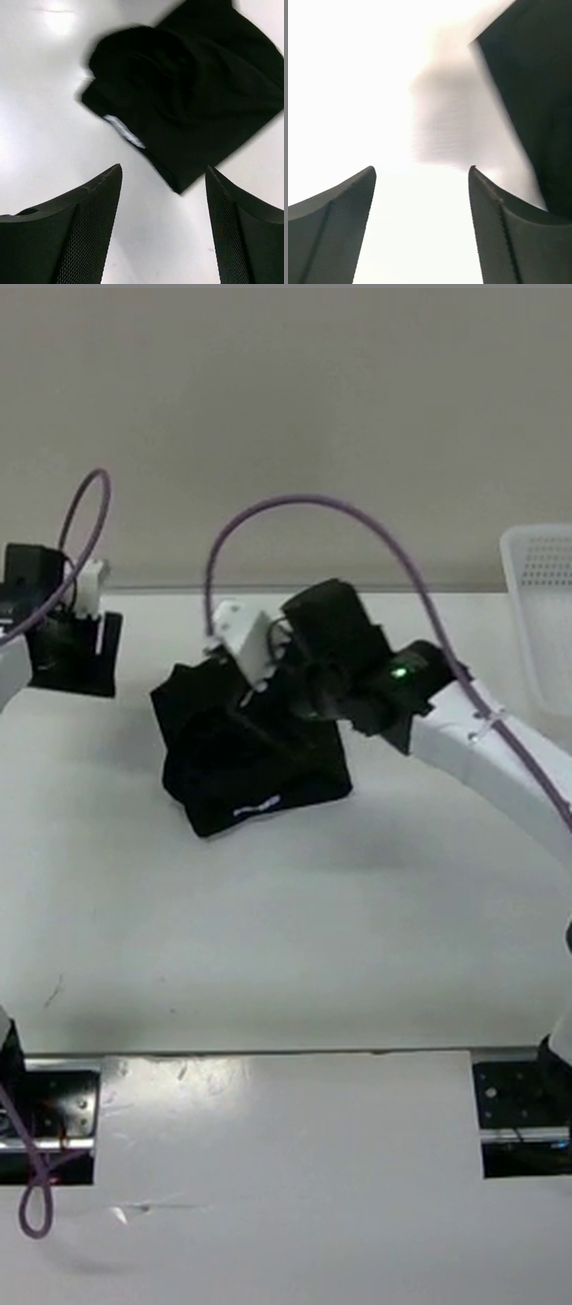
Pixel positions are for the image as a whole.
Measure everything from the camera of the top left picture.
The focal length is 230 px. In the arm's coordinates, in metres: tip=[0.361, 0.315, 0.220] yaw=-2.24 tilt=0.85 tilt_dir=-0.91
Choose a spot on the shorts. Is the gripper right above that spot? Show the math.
Shorts: at (197, 89)
Spot straight below the gripper: (133, 149)
Offset right in the picture ≈ 0.087 m
Offset up in the picture ≈ 0.087 m
Picture right, in the arm's axes = (cos(yaw), sin(yaw)) = (cos(-2.24), sin(-2.24)) = (-0.620, -0.784)
Picture up, in the arm's axes = (-sin(yaw), cos(yaw)) = (0.784, -0.620)
Move = offset right × picture right + offset up × picture up = 0.087 × (-0.620, -0.784) + 0.087 × (0.784, -0.620) = (0.014, -0.122) m
Target = tip + move = (0.361, 0.315) + (0.014, -0.122) = (0.375, 0.193) m
Length of the move = √(0.014² + (-0.122)²) = 0.123 m
Lined up (within 0.02 m)? 0.123 ≥ 0.02, so no
